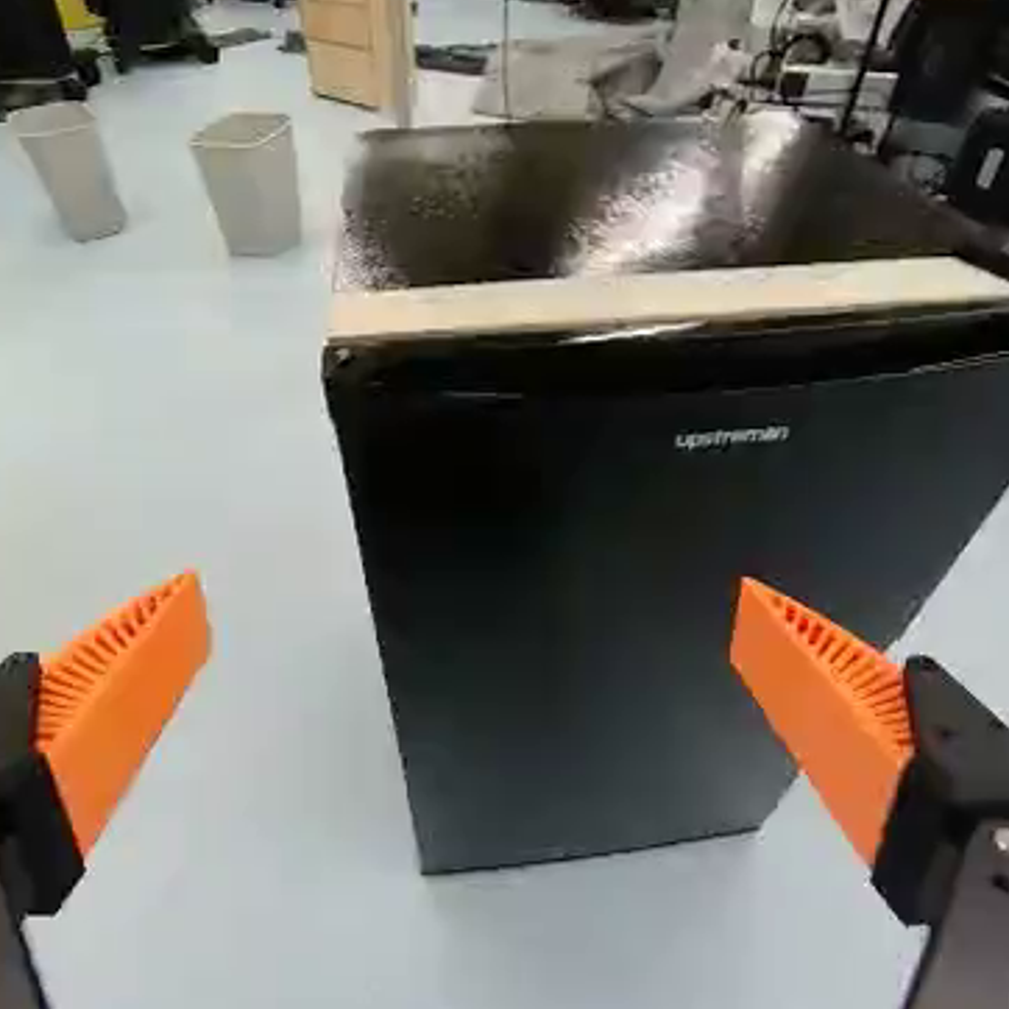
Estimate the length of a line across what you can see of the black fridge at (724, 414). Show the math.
Real size ~ 84.2 cm
Edges: (708, 124), (749, 825)
Apparent size = sqrt((749 - 708)**2 + (825 - 124)**2) = 702 px
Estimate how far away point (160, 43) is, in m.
4.251
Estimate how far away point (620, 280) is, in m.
0.427
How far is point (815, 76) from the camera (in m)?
2.076
